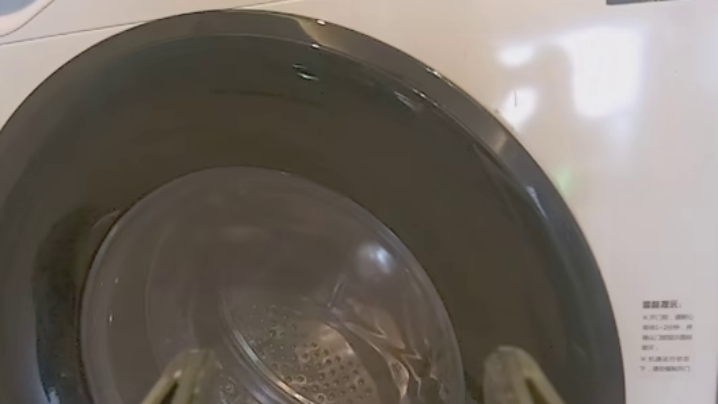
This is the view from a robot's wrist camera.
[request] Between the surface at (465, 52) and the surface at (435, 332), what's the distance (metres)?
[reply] They're about 0.174 metres apart.
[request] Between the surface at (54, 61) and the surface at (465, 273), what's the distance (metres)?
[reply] They're about 0.313 metres apart.
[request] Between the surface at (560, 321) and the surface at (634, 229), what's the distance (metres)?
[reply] They're about 0.076 metres apart.
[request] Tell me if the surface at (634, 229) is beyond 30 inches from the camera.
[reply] no
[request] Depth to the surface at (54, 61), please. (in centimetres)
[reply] That's 46.5 centimetres.
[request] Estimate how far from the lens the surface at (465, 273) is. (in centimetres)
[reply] Depth: 40.1 centimetres.
